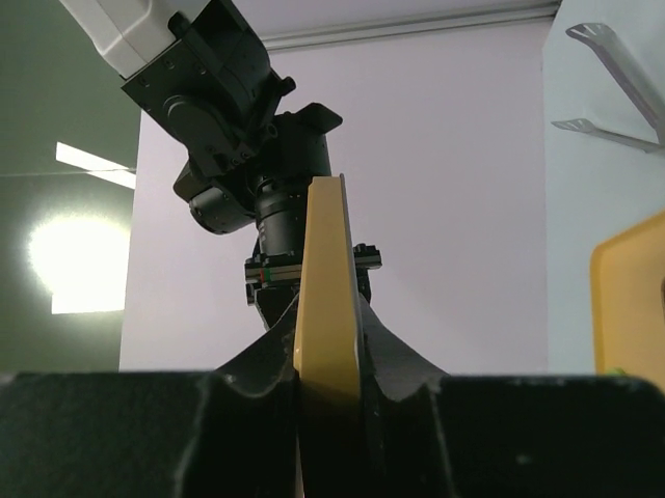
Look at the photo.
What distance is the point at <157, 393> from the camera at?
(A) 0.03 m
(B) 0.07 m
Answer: A
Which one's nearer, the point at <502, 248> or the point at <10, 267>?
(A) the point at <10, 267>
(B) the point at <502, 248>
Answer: B
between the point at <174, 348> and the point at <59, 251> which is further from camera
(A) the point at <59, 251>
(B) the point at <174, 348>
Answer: A
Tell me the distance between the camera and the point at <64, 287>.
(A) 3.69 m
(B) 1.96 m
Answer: B
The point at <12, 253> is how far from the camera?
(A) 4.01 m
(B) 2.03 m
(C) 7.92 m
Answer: B
